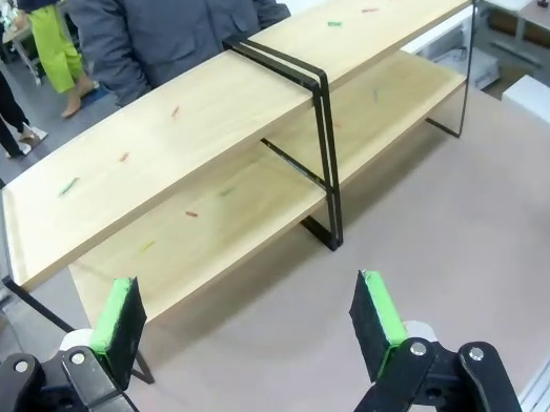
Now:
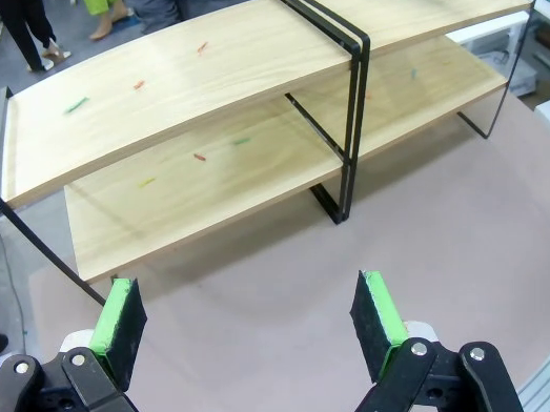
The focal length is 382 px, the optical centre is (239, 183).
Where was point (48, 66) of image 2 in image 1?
[26, 150]
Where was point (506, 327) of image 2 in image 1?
[517, 307]
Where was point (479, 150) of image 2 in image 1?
[454, 150]
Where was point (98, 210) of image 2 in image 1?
[105, 281]
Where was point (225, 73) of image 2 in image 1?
[201, 132]
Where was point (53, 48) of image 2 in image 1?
[27, 132]
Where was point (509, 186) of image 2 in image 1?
[490, 176]
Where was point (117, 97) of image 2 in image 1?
[105, 172]
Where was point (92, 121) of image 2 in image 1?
[86, 198]
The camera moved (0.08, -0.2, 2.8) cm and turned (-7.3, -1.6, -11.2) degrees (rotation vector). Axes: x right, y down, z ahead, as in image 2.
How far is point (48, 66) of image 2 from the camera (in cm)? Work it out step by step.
In image 1: (26, 150)
Lens distortion: too large to triangulate
Depth ≈ 225.5 cm
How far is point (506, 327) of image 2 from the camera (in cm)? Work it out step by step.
In image 1: (517, 307)
Lens distortion: too large to triangulate
Depth ≈ 48.5 cm
